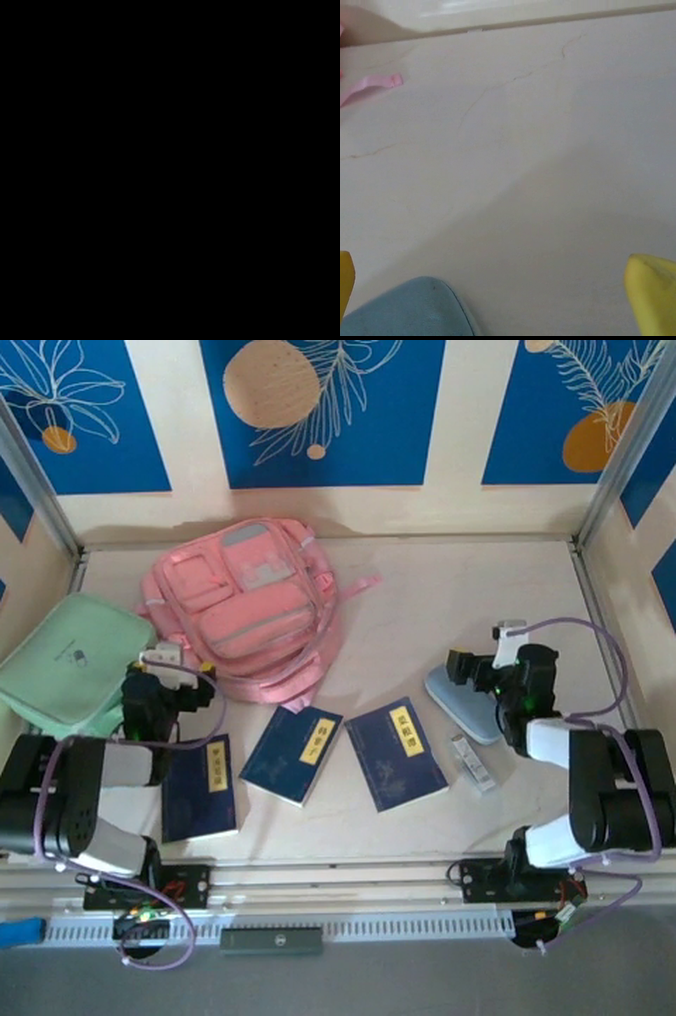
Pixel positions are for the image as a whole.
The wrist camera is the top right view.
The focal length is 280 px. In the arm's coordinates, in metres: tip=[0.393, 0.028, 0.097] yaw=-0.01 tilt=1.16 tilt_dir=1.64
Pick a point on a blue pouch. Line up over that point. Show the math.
Blue pouch: pixel (410, 311)
Going straight down, the gripper lands at: (513, 317)
Error right in the image ≈ -0.047 m
Error up in the image ≈ -0.003 m
Image right, in the arm's axes = (cos(yaw), sin(yaw)) = (cos(-0.01), sin(-0.01)) = (1.000, -0.010)
Image up, in the arm's axes = (-sin(yaw), cos(yaw)) = (0.010, 1.000)
Move = error right · image right + error up · image up = -0.047 · (1.000, -0.010) + (-0.003) · (0.010, 1.000) = (-0.047, -0.003) m
Target = tip + move = (0.393, 0.028) + (-0.047, -0.003) = (0.346, 0.025) m
Distance to move = √((-0.047)² + (-0.003)²) = 0.047 m
Lined up before the move (within 0.02 m)? 0.047 ≥ 0.02, so no
